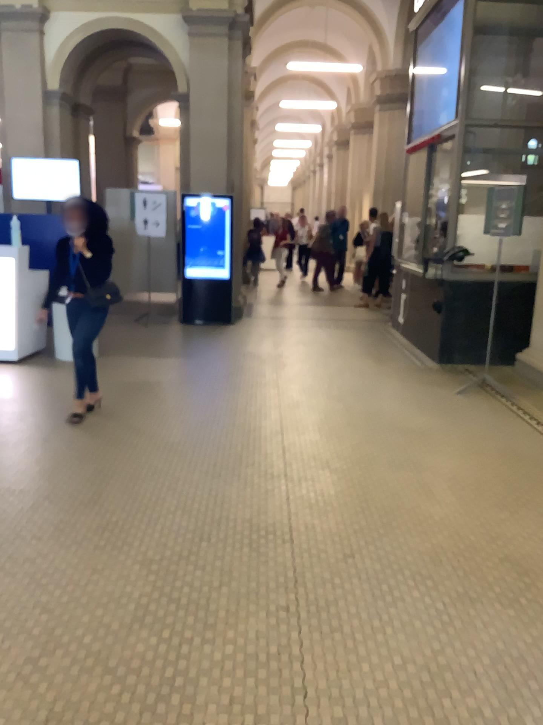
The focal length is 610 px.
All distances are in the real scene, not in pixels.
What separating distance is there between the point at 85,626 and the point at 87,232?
9.57 feet

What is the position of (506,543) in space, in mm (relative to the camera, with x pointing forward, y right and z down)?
(2906, 1124, 901)

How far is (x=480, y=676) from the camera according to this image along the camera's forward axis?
2.06 metres

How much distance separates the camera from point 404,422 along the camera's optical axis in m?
4.57

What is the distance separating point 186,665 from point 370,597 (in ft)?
2.62

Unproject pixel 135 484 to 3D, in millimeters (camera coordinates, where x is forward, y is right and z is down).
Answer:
(3455, -763, 735)

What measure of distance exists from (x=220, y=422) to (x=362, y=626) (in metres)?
2.38

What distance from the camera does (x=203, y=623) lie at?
229 centimetres

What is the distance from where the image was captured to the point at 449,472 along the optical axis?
3.70 metres

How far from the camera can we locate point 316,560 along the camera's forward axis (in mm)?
2729

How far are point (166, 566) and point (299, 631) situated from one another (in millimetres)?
687

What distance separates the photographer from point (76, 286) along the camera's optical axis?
4.49m

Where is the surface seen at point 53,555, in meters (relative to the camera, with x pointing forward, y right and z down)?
(2.70, -0.96, 0.89)

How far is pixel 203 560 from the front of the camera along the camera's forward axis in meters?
2.69

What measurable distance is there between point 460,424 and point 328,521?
6.14ft

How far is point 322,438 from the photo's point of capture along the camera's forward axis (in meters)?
4.22

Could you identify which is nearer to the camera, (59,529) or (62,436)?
(59,529)

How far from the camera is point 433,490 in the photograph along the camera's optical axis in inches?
137

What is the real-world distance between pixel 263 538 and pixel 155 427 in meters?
1.69
